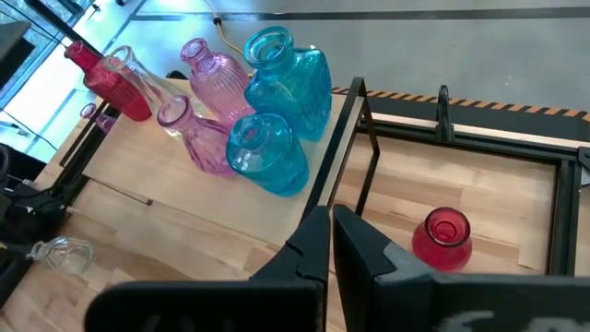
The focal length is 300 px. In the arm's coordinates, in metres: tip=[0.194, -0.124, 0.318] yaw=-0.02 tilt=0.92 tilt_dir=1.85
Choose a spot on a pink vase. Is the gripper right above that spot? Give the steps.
Pink vase: at (219, 79)
Going straight down, the gripper lands at: (402, 299)
Offset right in the picture ≈ -0.137 m
Offset up in the picture ≈ 0.195 m
Picture right, in the arm's axes = (cos(yaw), sin(yaw)) = (cos(-0.02), sin(-0.02)) = (1.000, -0.020)
Picture up, in the arm's axes = (-sin(yaw), cos(yaw)) = (0.020, 1.000)
Move = offset right × picture right + offset up × picture up = -0.137 × (1.000, -0.020) + 0.195 × (0.020, 1.000) = (-0.133, 0.198) m
Target = tip + move = (0.194, -0.124) + (-0.133, 0.198) = (0.061, 0.074) m
Distance to move = √((-0.133)² + 0.198²) = 0.239 m
Lined up (within 0.02 m)? 0.239 ≥ 0.02, so no
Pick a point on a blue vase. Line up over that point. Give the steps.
Blue vase: at (288, 92)
Going straight down, the gripper lands at: (402, 299)
Offset right in the picture ≈ -0.058 m
Offset up in the picture ≈ 0.154 m
Picture right, in the arm's axes = (cos(yaw), sin(yaw)) = (cos(-0.02), sin(-0.02)) = (1.000, -0.020)
Picture up, in the arm's axes = (-sin(yaw), cos(yaw)) = (0.020, 1.000)
Move = offset right × picture right + offset up × picture up = -0.058 × (1.000, -0.020) + 0.154 × (0.020, 1.000) = (-0.055, 0.155) m
Target = tip + move = (0.194, -0.124) + (-0.055, 0.155) = (0.139, 0.031) m
Distance to move = √((-0.055)² + 0.155²) = 0.164 m
Already lined up (within 0.02 m)? 0.164 ≥ 0.02, so no
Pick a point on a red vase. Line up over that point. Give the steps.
Red vase: at (105, 82)
Going straight down, the gripper lands at: (402, 299)
Offset right in the picture ≈ -0.334 m
Offset up in the picture ≈ 0.261 m
Picture right, in the arm's axes = (cos(yaw), sin(yaw)) = (cos(-0.02), sin(-0.02)) = (1.000, -0.020)
Picture up, in the arm's axes = (-sin(yaw), cos(yaw)) = (0.020, 1.000)
Move = offset right × picture right + offset up × picture up = -0.334 × (1.000, -0.020) + 0.261 × (0.020, 1.000) = (-0.329, 0.268) m
Target = tip + move = (0.194, -0.124) + (-0.329, 0.268) = (-0.135, 0.144) m
Distance to move = √((-0.329)² + 0.268²) = 0.424 m
Already lined up (within 0.02 m)? 0.424 ≥ 0.02, so no
